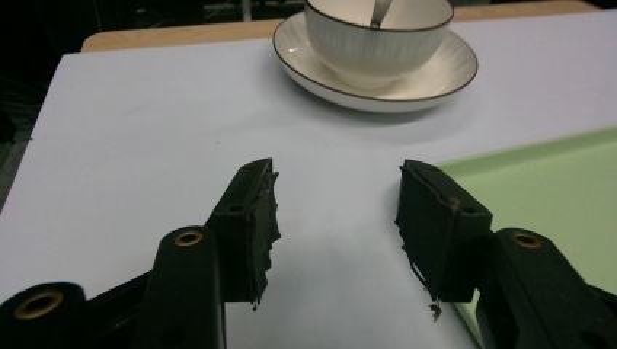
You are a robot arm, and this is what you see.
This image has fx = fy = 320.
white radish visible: no
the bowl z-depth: 211 mm
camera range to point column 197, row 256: 65 mm
